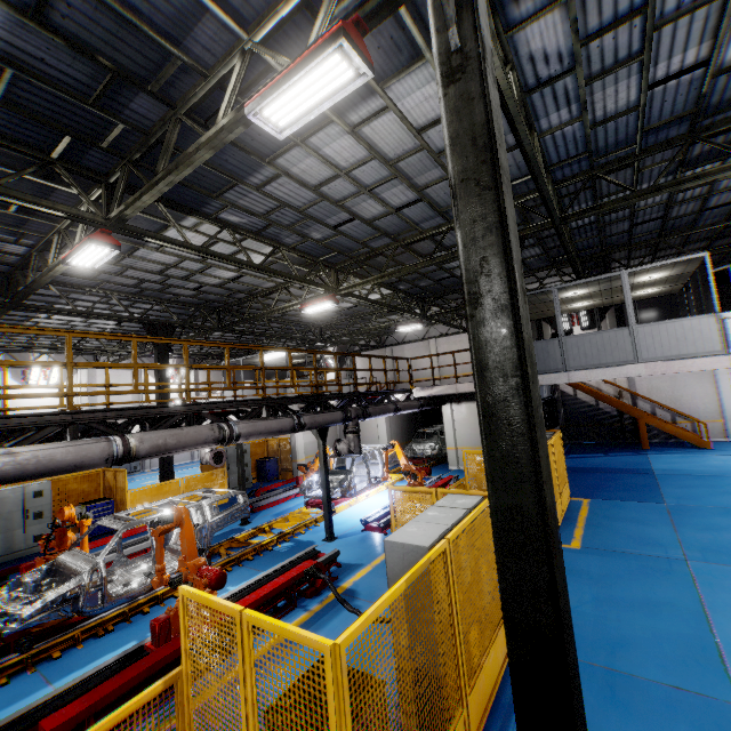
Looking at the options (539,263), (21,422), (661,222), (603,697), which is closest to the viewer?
(603,697)

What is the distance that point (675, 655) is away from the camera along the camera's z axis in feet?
16.6

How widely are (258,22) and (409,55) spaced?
2.27m

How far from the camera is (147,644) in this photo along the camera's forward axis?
5.79 m

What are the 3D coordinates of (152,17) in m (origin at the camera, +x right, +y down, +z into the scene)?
(-2.81, -4.59, 4.83)

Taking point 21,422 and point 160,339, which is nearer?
point 21,422

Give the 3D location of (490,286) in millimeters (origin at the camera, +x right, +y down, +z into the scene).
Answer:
(1021, -648, 2982)

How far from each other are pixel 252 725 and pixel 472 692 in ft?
8.42

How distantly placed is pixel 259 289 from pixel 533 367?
48.9 ft

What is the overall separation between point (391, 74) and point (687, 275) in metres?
12.9

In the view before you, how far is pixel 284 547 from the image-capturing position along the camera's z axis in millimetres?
10273

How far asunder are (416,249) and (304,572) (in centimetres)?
1084

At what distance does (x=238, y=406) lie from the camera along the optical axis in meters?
8.52

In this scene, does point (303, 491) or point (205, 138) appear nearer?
point (205, 138)

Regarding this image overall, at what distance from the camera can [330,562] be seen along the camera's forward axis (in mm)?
8672

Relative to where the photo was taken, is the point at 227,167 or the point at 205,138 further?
the point at 227,167

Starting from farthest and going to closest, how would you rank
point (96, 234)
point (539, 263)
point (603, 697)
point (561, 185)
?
point (539, 263), point (561, 185), point (96, 234), point (603, 697)

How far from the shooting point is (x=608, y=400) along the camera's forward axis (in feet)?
64.4

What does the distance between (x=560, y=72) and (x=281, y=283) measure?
1169 centimetres

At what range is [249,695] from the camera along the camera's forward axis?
9.80ft

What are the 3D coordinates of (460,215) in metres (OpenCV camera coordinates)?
(0.82, -1.29, 3.14)

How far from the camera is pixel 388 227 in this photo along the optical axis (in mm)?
11492

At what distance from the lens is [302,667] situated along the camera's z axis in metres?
5.51
